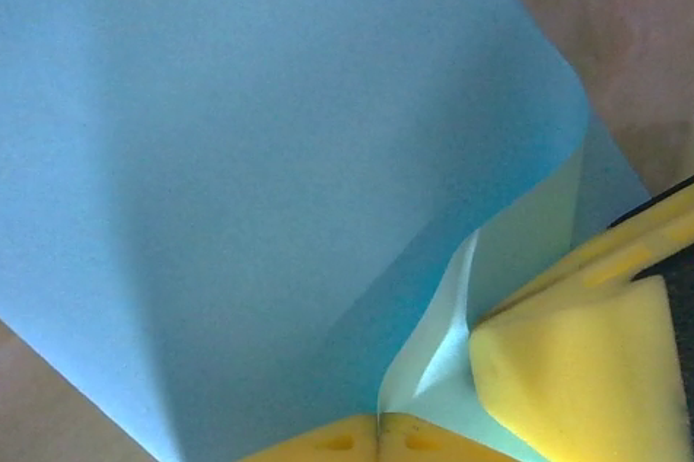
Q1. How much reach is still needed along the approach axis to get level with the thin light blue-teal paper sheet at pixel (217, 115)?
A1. 1.5cm.

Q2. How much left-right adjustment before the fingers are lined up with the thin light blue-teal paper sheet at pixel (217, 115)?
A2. Left: 2.5cm.

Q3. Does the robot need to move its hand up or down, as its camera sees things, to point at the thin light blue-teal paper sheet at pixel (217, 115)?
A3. Up.

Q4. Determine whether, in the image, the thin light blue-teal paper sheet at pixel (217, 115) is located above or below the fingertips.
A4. Above.

